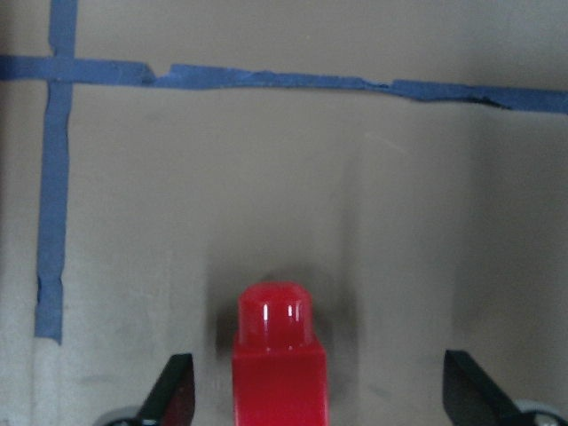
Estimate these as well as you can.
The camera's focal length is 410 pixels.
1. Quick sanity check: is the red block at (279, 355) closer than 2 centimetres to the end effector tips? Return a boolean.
False
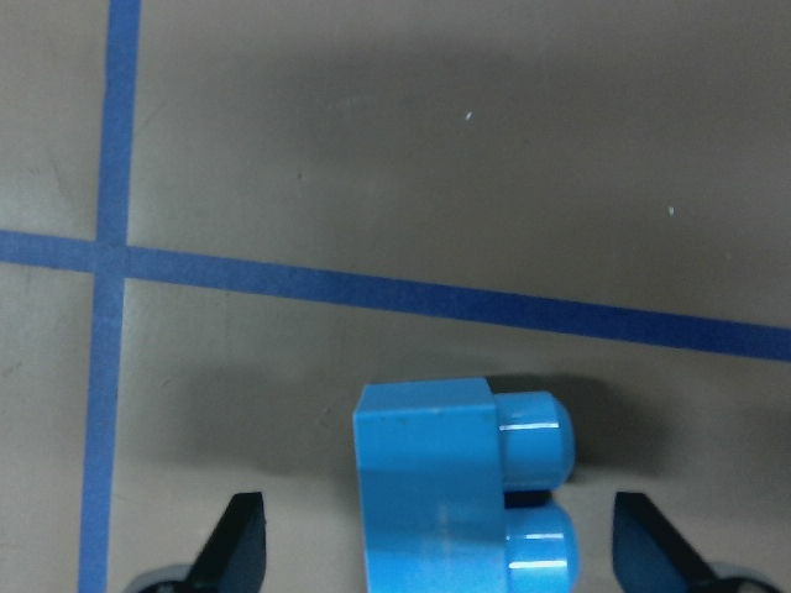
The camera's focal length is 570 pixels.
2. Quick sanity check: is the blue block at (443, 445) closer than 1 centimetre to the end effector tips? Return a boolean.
False
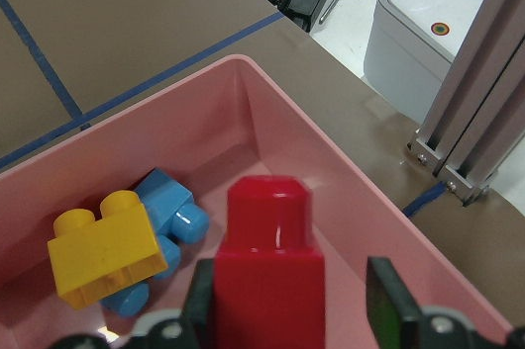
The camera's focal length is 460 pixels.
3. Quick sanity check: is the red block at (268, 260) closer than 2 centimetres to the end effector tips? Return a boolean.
False
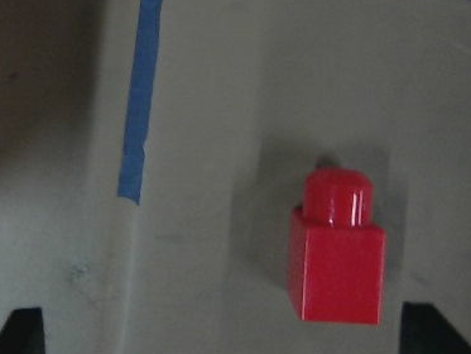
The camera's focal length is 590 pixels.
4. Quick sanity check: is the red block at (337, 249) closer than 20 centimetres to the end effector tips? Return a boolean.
True
